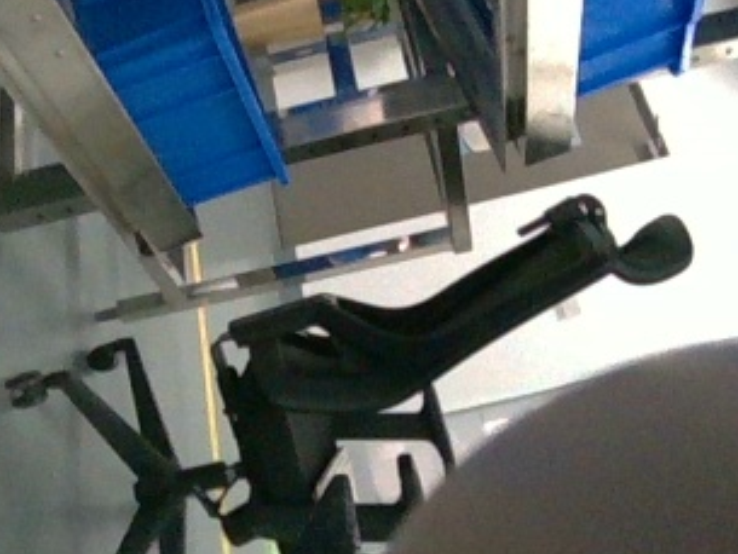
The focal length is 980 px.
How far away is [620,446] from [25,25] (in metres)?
1.026

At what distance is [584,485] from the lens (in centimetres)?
8.2

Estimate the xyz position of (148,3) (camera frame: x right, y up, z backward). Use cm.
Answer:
(-26.1, 32.5, -114.3)

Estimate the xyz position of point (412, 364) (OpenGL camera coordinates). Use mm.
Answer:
(70, -143, -1606)

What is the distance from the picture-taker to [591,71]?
1315 millimetres

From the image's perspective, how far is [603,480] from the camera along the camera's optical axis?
0.081 meters

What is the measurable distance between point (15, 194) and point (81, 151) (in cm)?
35.7

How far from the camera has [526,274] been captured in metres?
1.586

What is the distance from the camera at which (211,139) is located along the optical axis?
1.285 m

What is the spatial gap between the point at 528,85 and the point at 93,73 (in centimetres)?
56.2

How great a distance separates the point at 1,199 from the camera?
4.962 feet

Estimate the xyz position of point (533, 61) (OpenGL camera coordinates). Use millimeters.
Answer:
(208, 275, -1244)

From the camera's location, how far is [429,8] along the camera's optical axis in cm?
155.7

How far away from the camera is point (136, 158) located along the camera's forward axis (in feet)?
4.031

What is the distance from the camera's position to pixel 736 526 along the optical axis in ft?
0.245

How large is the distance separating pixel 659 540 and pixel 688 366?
0.018 metres
